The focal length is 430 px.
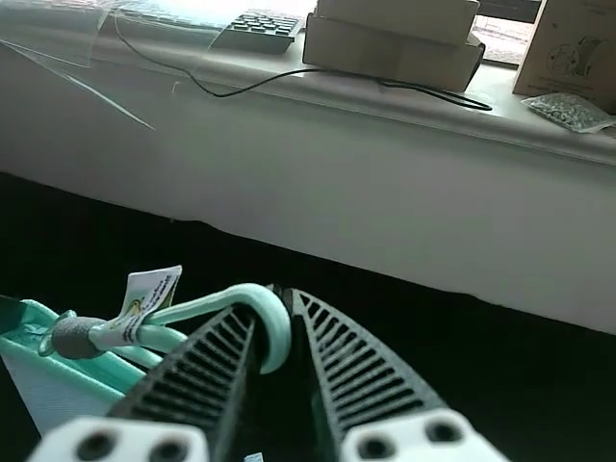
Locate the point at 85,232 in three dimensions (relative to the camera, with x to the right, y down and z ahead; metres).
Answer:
(-0.379, 0.002, 0.702)

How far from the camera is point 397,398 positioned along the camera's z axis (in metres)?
0.087

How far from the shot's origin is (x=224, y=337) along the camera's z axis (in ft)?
0.358

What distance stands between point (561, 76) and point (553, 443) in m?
0.415

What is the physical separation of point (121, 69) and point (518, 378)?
0.641 m

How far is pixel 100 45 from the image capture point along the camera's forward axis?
532mm

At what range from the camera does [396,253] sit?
646 millimetres

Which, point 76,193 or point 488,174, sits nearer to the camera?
point 488,174

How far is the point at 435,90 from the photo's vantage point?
510 mm

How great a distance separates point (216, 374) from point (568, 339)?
2.093ft

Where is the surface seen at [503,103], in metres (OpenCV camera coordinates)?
(0.217, -0.151, 0.515)

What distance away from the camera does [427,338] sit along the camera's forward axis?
58.1 cm

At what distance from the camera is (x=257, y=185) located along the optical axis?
2.079ft

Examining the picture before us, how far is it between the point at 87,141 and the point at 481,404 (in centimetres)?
66.1

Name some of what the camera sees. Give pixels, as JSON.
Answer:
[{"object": "keyboard", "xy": [256, 26]}]

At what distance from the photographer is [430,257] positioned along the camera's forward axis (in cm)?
63.4

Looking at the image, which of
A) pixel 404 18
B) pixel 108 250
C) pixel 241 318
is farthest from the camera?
pixel 108 250

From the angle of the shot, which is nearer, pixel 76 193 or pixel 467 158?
pixel 467 158
